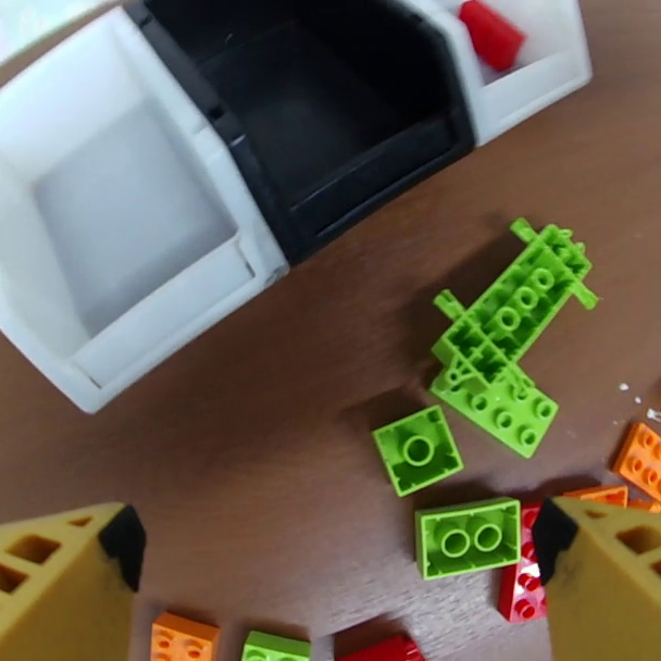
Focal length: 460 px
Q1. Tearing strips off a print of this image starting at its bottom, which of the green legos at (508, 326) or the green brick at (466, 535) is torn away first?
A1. the green brick

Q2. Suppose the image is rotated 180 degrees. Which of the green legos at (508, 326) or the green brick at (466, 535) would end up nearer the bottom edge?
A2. the green legos

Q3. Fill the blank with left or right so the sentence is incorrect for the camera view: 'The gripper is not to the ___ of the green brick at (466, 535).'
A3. left

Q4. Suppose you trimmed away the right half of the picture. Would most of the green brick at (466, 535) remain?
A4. no

